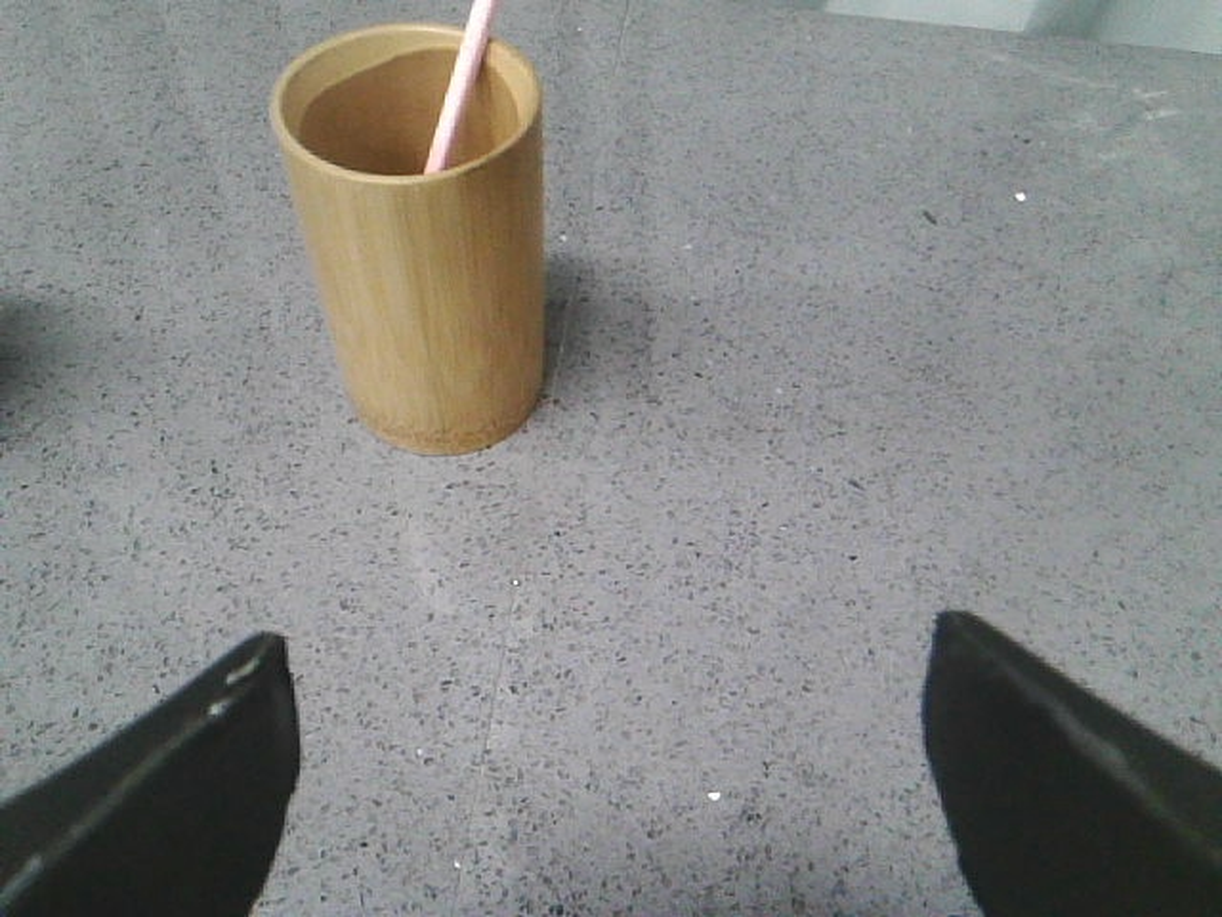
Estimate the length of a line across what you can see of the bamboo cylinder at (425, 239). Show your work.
Physical span ≈ 7.3 cm
Opposite edges: (306, 241), (540, 238)
Span in pixels = √((540 - 306)² + (241 - 238)²) = 234 px
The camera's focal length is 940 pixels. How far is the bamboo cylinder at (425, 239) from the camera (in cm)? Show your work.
Distance = focal length × physical span / span in pixels = 940 × 7.3 / 234 = 29.3 cm
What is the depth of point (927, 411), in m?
0.388
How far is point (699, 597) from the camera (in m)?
0.330
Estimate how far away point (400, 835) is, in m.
0.277
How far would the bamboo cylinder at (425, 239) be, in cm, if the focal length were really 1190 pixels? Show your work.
Distance = focal length × physical span / span in pixels = 1190 × 7.3 / 234 = 37.1 cm
